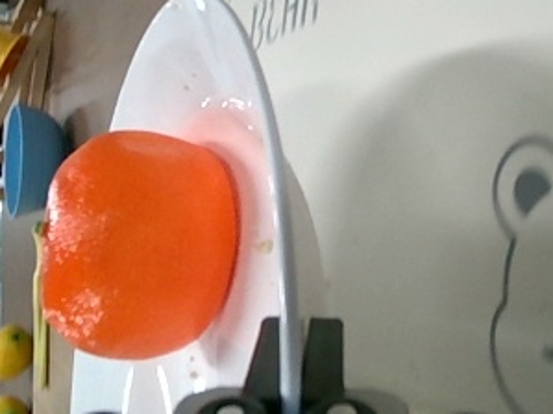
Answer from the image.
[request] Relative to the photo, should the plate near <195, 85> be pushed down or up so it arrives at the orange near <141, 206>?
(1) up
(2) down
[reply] (2) down
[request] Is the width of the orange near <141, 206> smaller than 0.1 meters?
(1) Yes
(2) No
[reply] (1) Yes
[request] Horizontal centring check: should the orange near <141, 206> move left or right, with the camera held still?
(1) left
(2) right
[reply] (2) right
